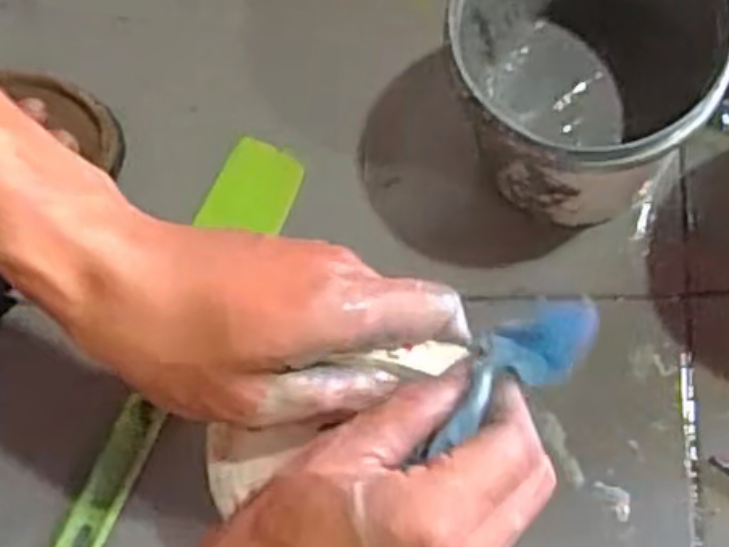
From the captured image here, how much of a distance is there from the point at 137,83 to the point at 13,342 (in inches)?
6.35

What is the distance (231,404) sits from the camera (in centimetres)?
35.4

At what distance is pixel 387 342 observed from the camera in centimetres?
36.6

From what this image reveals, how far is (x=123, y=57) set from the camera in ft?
2.02

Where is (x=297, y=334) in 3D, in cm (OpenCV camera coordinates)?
(-2.2, 2.1, 34.3)

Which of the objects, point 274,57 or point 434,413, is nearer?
point 434,413

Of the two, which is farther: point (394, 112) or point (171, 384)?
point (394, 112)

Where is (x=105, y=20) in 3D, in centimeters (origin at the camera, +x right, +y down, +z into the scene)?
(-14.6, -14.4, 62.0)

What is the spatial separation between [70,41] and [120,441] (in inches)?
9.29

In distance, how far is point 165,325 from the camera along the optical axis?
0.35 m

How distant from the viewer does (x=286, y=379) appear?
0.36 meters

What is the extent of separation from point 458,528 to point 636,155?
0.671ft

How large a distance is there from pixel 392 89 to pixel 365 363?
252 millimetres

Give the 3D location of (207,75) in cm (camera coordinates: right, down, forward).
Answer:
(-8.7, -11.2, 60.6)

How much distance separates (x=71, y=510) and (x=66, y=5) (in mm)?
289

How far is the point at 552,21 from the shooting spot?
539 millimetres

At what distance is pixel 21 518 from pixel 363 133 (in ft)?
0.89

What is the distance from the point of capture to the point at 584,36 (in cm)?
53.8

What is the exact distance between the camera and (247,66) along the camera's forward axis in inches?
23.75

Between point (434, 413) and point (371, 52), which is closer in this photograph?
point (434, 413)

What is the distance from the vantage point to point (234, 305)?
1.129 ft
